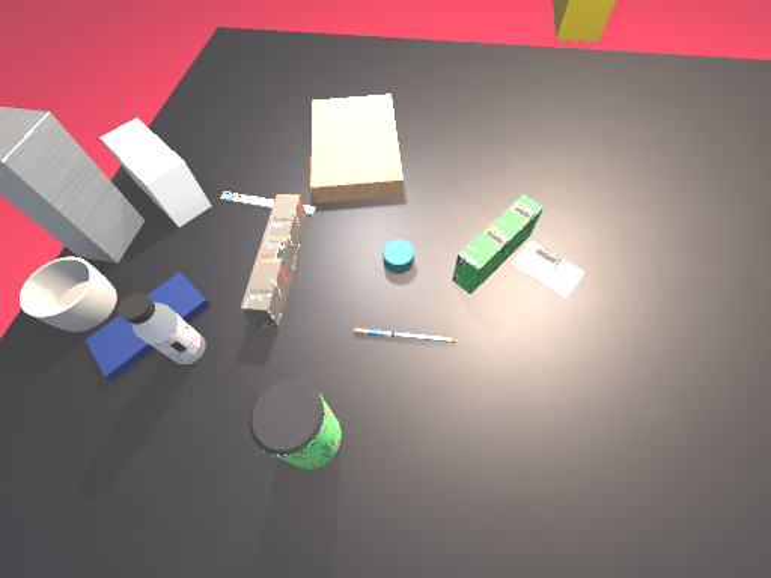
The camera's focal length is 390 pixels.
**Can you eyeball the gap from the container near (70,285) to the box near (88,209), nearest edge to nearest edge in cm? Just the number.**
2.8

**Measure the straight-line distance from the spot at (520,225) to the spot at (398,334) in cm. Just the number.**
21.2

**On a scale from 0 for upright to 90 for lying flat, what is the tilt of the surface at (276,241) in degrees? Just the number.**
90

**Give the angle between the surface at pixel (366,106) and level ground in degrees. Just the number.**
0

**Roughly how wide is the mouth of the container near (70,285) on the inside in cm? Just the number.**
7.9

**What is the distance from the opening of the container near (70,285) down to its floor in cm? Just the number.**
4.9

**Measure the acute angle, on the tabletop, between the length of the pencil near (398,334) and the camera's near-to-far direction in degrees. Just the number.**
80

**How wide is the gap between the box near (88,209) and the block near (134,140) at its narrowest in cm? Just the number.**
3.0

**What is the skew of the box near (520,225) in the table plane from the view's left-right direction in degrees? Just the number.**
45

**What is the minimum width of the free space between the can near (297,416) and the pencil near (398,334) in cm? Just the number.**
10.0

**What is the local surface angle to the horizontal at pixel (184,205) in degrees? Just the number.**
90

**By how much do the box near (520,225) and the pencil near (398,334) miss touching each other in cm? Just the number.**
7.1

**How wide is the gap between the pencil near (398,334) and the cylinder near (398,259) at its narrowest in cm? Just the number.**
9.0

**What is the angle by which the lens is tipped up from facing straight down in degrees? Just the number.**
30

